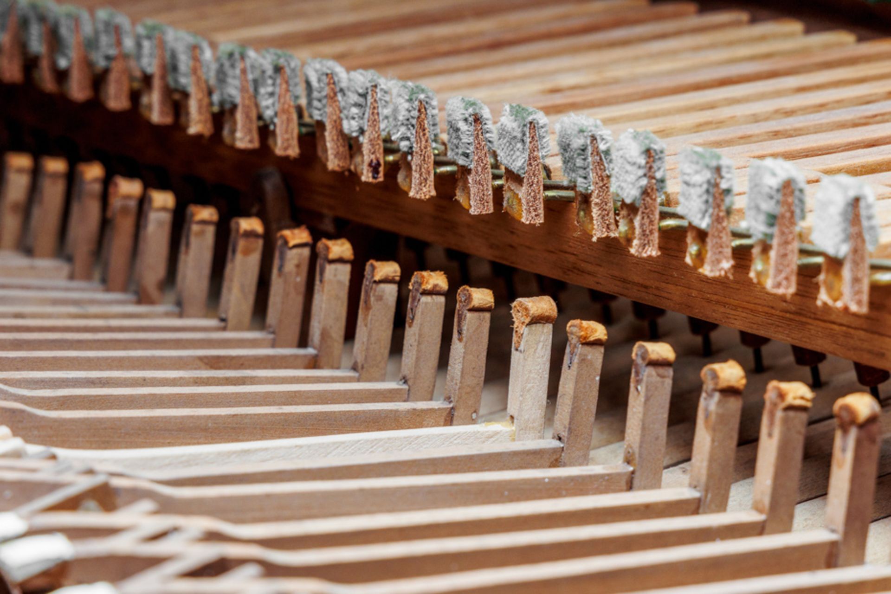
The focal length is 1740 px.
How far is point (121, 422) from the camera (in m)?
0.433
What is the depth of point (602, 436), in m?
0.518
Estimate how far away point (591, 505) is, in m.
0.397
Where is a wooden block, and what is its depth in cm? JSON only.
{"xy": [716, 435], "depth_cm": 41.1}
